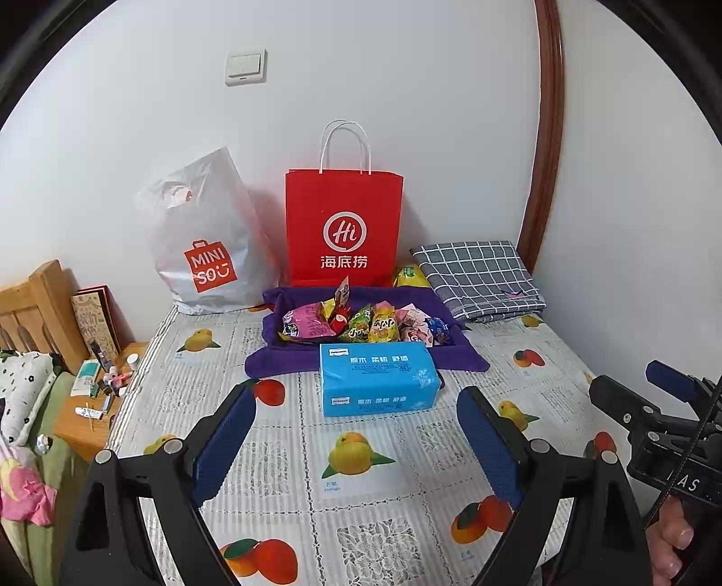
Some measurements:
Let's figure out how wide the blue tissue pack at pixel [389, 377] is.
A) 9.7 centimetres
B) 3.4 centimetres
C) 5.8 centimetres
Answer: A) 9.7 centimetres
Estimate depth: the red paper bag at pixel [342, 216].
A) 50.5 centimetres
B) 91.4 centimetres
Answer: A) 50.5 centimetres
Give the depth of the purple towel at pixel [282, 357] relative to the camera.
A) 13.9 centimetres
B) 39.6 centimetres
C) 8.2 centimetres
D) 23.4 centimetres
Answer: B) 39.6 centimetres
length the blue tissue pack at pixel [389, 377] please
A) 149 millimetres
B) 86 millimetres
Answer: A) 149 millimetres
